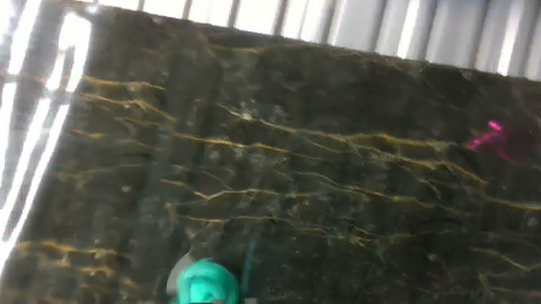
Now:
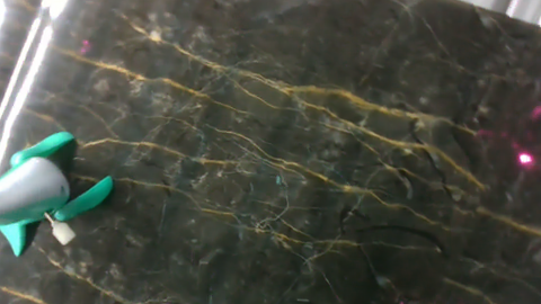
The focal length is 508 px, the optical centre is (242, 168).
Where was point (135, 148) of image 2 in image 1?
[245, 194]
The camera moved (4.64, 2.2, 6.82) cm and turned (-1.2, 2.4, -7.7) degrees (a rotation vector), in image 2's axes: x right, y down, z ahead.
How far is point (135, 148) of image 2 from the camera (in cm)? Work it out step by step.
Match in image 1: (245, 194)
Lens distortion: small
Corrected for the turn = (245, 194) rotated by (1.2, -2.4, 7.7) degrees = (221, 182)
Disparity in x = 221 − 135 = 86 px
Pixels from centre = 221 − 242 = -21 px
Depth = (focal length × move right − pixels from centre × move ahead) ÷ disparity = (508 × 4.64 − (-21) × 6.82) ÷ 86 = (2357.12 − (-143.22)) ÷ 86 = 2500.34 ÷ 86 = 29.1 cm
